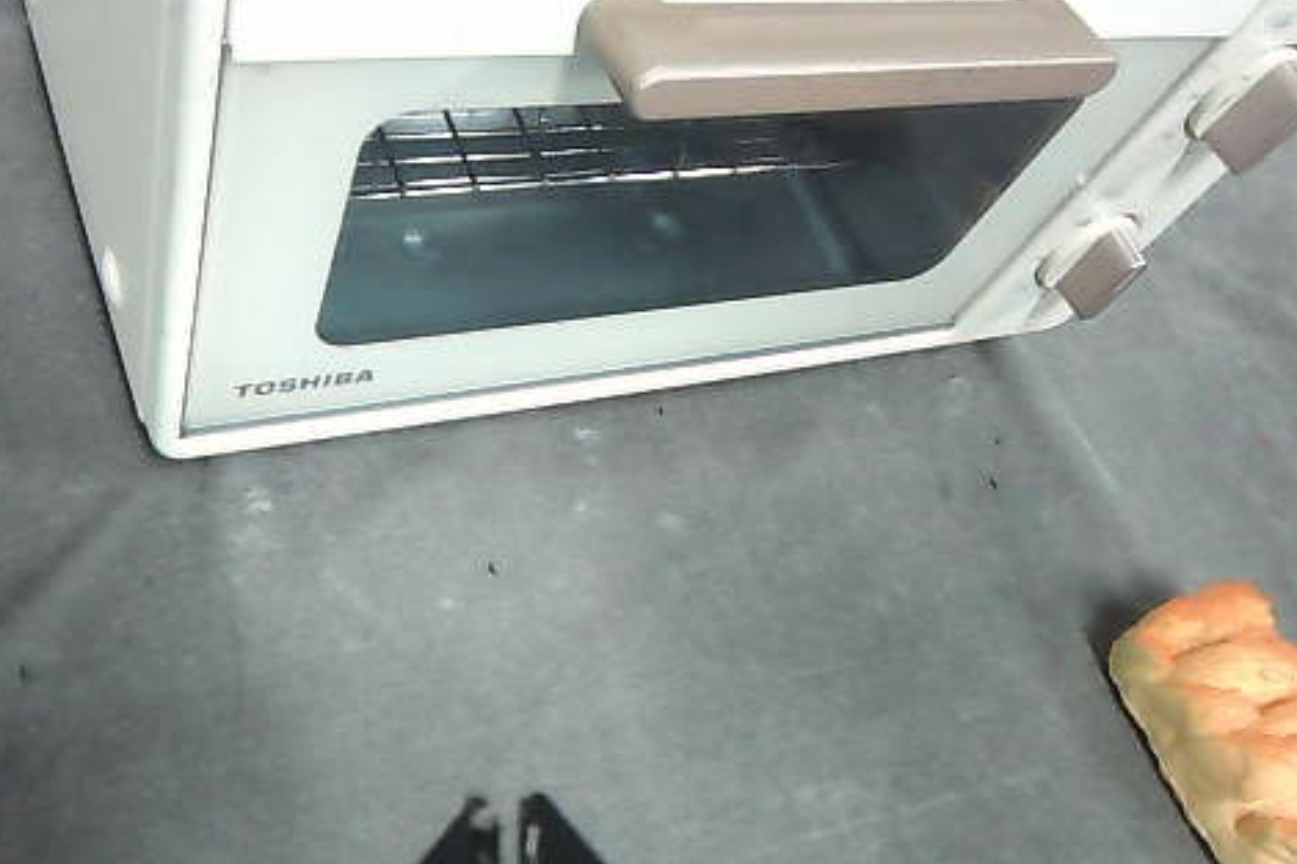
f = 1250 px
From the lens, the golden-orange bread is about four hundred twenty-seven millimetres away.
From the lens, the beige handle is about two hundred fifty-nine millimetres away.
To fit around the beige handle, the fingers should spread twenty-four millimetres.
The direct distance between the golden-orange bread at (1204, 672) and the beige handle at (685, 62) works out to two hundred ninety-seven millimetres.
